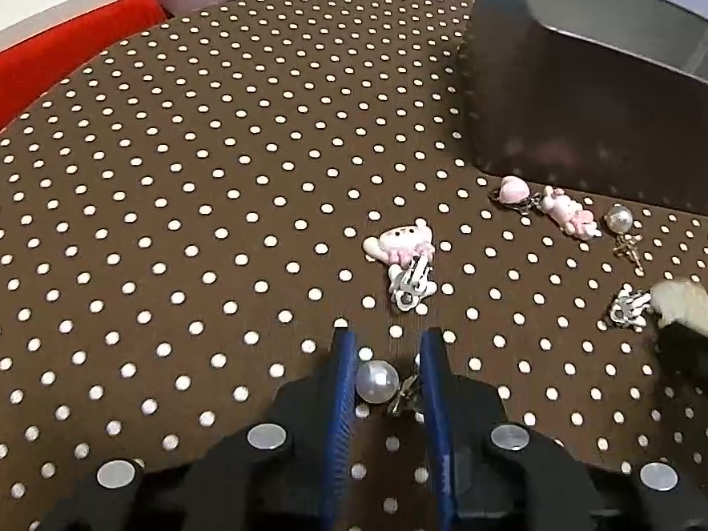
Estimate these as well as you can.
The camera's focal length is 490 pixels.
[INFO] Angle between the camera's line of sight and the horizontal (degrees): 55
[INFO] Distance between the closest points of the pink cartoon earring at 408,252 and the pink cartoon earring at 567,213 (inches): 1.2
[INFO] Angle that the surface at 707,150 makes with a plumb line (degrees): 1
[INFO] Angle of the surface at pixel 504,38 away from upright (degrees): 2
